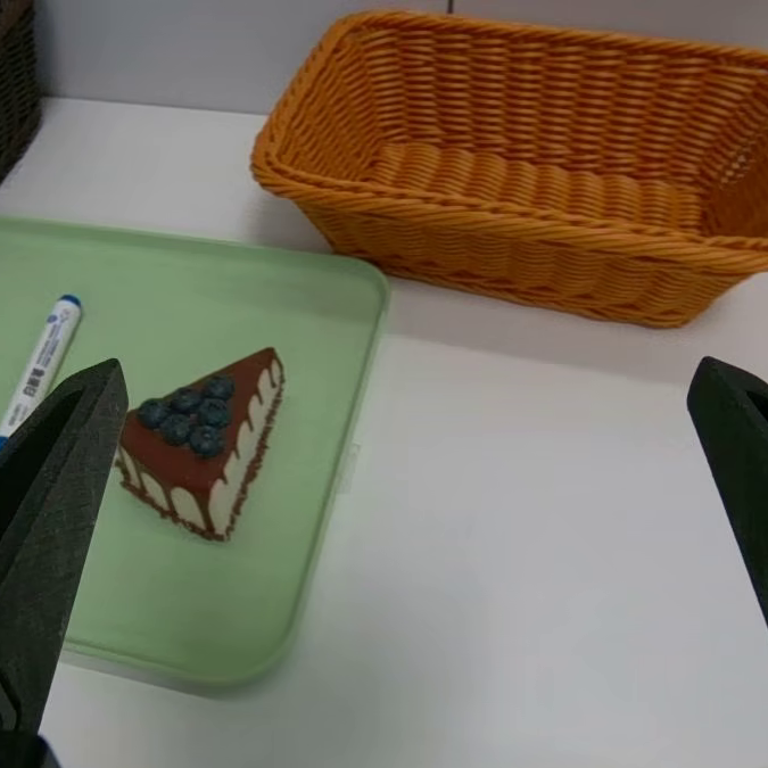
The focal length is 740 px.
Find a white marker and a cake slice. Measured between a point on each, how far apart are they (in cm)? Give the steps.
White marker: at (44, 351), depth: about 42.6 cm
Cake slice: at (196, 430), depth: about 33.9 cm
Difference in the image plane: about 11.4 cm
Depth difference = 42.6 - 33.9 = 8.7 cm
Distance = sqrt(difference in the image plane^2 + depth difference^2) = sqrt(11.4^2 + 8.7^2) = 14.3 cm
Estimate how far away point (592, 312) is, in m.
0.432
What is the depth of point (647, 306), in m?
0.408
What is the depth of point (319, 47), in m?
0.470
